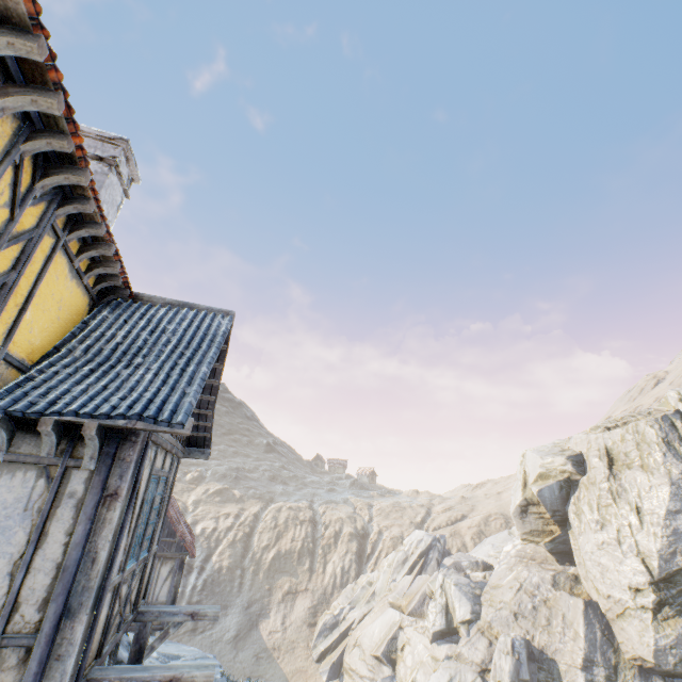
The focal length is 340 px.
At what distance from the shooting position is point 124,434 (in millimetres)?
4723

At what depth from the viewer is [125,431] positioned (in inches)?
187

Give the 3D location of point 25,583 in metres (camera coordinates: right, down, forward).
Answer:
(-3.58, 2.75, 3.86)

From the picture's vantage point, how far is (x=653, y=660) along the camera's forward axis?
61.5 ft

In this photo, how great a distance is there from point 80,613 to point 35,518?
1.22 meters

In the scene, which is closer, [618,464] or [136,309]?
[136,309]

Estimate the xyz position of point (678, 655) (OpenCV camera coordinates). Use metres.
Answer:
(18.07, 16.87, 18.27)

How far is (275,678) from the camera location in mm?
29234

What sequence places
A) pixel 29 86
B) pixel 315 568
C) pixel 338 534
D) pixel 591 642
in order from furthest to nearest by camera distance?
pixel 338 534
pixel 315 568
pixel 591 642
pixel 29 86

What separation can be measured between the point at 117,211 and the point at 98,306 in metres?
4.48

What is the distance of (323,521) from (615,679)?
4096cm

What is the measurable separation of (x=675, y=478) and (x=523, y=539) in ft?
49.7

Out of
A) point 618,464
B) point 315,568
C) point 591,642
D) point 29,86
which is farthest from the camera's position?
point 315,568

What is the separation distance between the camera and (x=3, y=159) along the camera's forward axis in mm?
3523

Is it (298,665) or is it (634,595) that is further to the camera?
(298,665)

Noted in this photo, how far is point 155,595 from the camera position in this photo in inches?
648

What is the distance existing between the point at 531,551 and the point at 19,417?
37953 millimetres

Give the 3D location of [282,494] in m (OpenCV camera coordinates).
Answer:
(-11.56, 30.65, 67.88)

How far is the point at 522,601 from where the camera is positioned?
86.1 ft

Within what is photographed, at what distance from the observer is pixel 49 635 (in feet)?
12.3

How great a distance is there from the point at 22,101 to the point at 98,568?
518cm

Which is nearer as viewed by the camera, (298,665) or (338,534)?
(298,665)

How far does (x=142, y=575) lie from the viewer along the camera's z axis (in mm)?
6344
